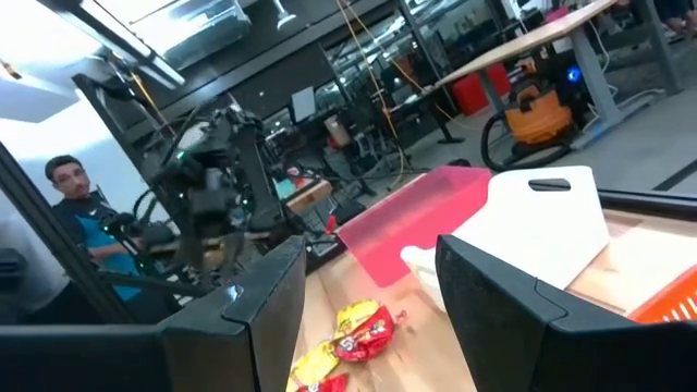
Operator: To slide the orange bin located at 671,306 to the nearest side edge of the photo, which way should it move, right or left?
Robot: Right.
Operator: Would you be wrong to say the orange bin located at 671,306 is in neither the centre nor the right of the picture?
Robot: Yes.
